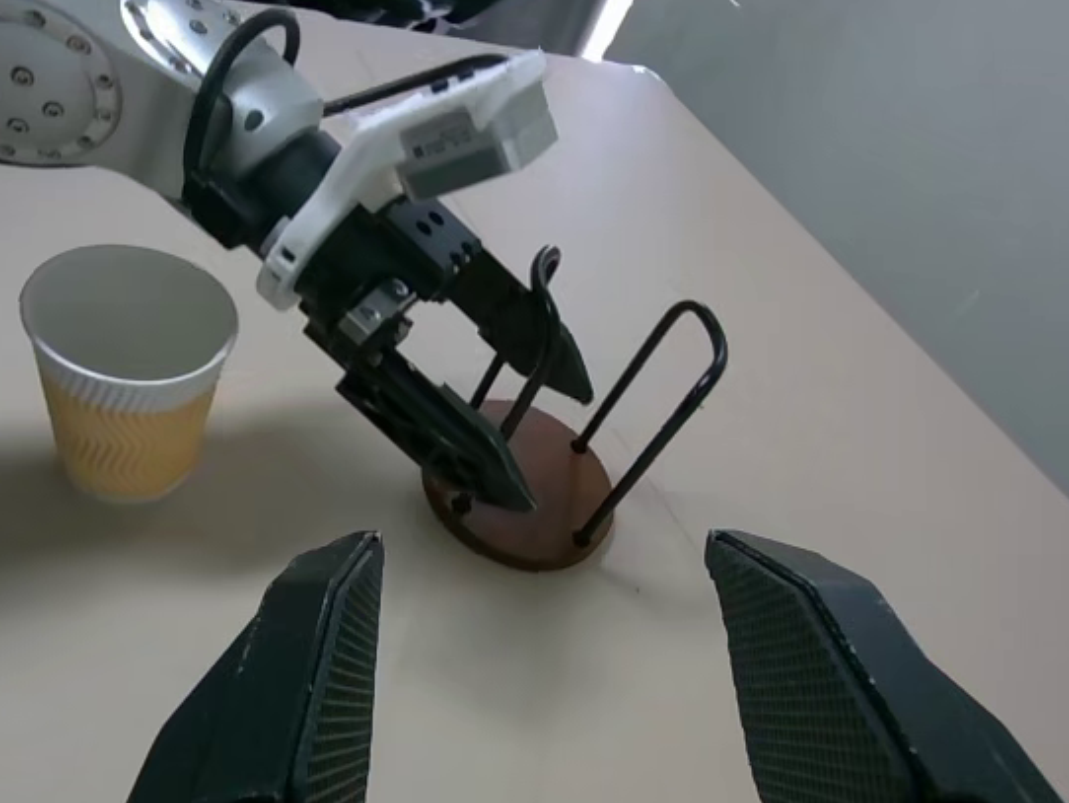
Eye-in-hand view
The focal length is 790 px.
1. The tan-yellow tapered paper cup at pixel (131,326) less wide than 10 cm?
A) No
B) Yes
B
2. Can u tell how long the tan-yellow tapered paper cup at pixel (131,326) is
A) 5.8 cm
B) 10.2 cm
B
